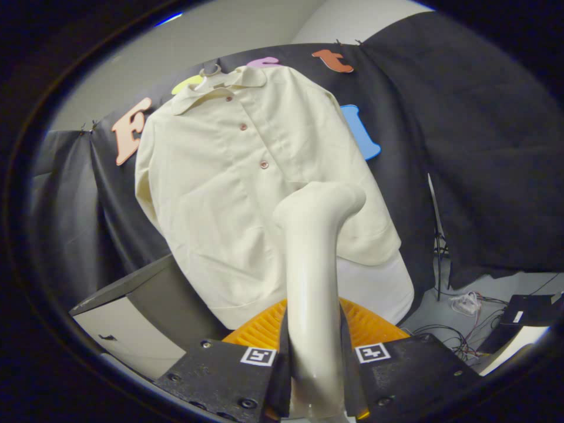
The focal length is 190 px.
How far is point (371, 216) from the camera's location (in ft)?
1.043

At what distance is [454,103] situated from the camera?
1.433 feet

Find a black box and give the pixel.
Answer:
(524, 308)

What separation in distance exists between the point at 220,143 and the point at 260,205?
15.5 centimetres

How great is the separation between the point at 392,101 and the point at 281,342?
1011 millimetres

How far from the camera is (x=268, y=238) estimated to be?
31.7 cm

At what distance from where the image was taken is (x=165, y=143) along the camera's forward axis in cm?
31.7

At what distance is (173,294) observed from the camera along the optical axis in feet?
0.869

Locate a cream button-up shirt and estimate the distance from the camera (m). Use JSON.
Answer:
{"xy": [242, 176], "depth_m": 0.323}

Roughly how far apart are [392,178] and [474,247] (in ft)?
2.283

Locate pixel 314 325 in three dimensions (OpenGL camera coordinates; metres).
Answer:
(0.016, -0.074, -0.090)

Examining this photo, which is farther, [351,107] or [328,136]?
[351,107]

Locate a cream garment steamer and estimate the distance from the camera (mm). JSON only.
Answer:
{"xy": [315, 265], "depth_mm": 117}

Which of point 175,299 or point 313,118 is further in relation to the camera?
point 313,118

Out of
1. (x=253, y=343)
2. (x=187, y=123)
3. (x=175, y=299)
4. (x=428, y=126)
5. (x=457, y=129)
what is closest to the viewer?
(x=253, y=343)

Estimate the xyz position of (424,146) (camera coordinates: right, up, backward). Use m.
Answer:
(0.650, 0.369, -0.675)

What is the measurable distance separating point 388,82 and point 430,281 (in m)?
1.428

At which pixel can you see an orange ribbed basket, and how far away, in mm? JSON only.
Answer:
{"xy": [371, 325], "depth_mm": 83}

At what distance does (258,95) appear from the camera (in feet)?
1.128

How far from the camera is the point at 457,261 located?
75.7 centimetres

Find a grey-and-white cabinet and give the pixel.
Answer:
(135, 311)

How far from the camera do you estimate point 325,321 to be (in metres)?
0.092
